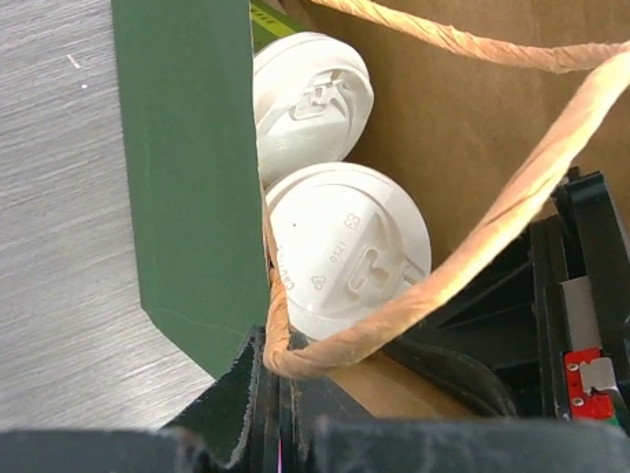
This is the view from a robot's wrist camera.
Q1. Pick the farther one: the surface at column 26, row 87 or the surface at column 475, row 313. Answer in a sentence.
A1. Of the surface at column 26, row 87 and the surface at column 475, row 313, the one with the larger depth is the surface at column 26, row 87.

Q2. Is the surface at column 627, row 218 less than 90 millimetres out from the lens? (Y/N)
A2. N.

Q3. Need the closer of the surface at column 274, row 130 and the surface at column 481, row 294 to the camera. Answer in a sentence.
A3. For the surface at column 274, row 130 versus the surface at column 481, row 294, closer to the camera is the surface at column 481, row 294.

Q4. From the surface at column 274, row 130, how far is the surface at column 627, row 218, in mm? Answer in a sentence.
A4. The segment joining the surface at column 274, row 130 and the surface at column 627, row 218 has a length of 159 millimetres.

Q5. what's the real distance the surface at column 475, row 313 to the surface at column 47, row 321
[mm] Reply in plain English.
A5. Straight-line distance, the surface at column 475, row 313 to the surface at column 47, row 321: 295 millimetres.

